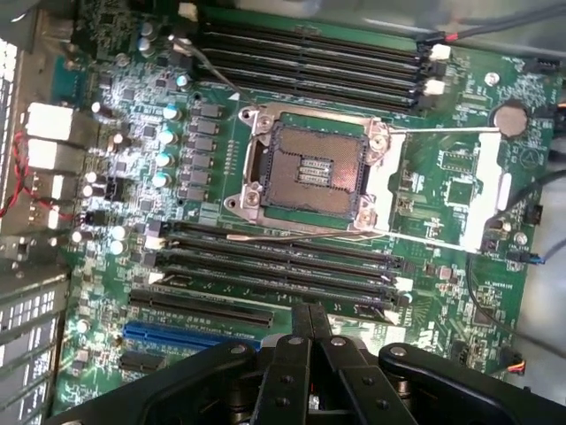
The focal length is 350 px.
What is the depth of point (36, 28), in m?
0.184
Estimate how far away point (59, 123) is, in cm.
18.6
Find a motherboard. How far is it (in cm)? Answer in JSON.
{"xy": [352, 143], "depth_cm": 21.1}
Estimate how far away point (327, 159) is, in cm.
21.1
